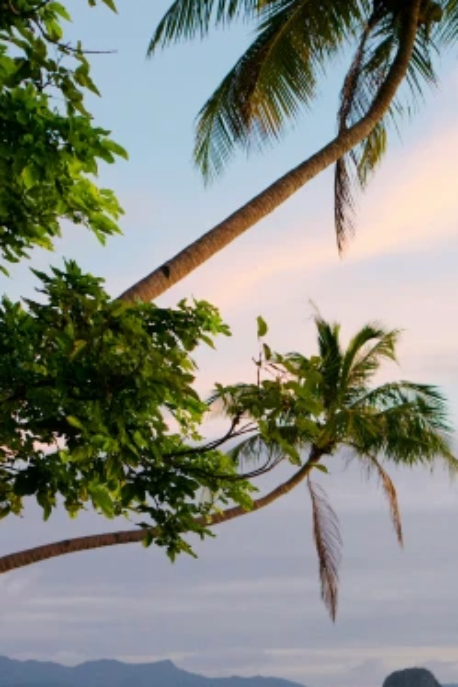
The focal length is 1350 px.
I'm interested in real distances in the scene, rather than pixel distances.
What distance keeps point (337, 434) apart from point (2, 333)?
47.5 feet

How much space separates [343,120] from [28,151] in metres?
9.28

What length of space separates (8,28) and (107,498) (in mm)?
1971

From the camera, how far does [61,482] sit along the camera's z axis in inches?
231

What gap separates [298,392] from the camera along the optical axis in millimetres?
6354

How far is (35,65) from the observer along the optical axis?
206 inches

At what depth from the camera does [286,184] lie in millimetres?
10958

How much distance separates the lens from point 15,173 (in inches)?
201

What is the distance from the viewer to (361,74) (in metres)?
14.6

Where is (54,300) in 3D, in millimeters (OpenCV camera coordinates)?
(-808, -195, 6344)

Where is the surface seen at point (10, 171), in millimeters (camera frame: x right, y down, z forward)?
(-805, -628, 5104)

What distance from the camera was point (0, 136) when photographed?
16.5 feet

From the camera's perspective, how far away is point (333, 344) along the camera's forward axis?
25292 mm

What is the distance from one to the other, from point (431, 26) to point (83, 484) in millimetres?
9867

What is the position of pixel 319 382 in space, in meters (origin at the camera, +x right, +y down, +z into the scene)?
(0.47, 0.21, 6.98)

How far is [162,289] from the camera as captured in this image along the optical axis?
934 centimetres
